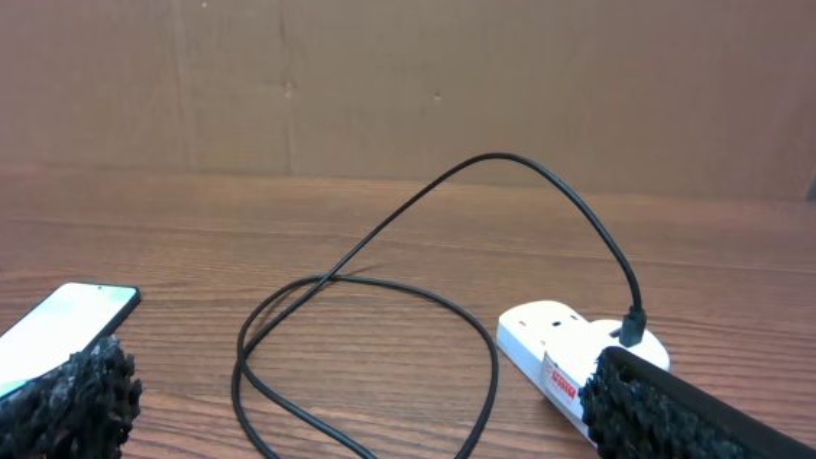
How far does the white adapter at (563, 352) lie from the point of view of this shot? Give it in centimetres.
About 28.2 centimeters.

Does the white adapter at (563, 352) appear on the right-hand side relative to the gripper? (Y/N)
Y

